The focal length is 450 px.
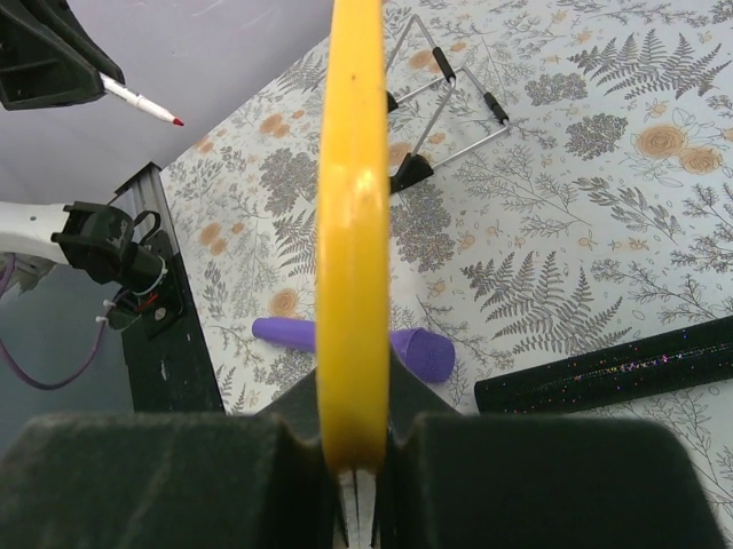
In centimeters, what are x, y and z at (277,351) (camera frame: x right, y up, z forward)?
(-10.0, -8.1, 50.6)

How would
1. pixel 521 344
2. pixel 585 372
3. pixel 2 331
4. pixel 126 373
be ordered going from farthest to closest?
pixel 2 331
pixel 126 373
pixel 521 344
pixel 585 372

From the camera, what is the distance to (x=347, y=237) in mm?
60

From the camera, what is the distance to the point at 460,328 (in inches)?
16.62

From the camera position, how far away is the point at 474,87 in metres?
0.575

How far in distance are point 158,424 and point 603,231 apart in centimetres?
44.2

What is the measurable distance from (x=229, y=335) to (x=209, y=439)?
1.781 ft

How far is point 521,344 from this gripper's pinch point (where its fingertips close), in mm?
279

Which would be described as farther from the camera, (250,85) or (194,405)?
(250,85)

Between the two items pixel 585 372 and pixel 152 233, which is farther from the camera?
pixel 152 233

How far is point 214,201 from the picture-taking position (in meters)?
0.709

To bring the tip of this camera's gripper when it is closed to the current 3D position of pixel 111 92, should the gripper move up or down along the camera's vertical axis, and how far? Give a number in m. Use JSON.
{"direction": "up", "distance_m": 0.144}

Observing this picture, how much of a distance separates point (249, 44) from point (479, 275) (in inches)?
25.14

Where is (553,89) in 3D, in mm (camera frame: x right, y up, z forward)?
(215, 219, 514)

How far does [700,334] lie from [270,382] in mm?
387

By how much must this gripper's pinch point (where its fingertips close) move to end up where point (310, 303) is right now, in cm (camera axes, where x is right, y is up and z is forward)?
(-6.3, -0.9, 36.9)

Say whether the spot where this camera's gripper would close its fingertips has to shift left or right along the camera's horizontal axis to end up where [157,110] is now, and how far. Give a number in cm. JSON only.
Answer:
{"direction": "left", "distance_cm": 13.5}

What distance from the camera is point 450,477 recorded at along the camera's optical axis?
3.2 centimetres

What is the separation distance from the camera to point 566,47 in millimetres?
539

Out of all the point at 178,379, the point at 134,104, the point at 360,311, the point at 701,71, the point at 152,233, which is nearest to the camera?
the point at 360,311

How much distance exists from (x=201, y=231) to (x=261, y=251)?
0.146 m

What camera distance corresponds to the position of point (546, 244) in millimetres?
425

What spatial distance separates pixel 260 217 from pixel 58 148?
1.429 ft

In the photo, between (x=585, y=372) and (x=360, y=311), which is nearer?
(x=360, y=311)

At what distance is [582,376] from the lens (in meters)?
0.324

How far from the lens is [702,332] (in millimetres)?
301

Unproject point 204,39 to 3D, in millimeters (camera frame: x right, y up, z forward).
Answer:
(-279, 413, 765)
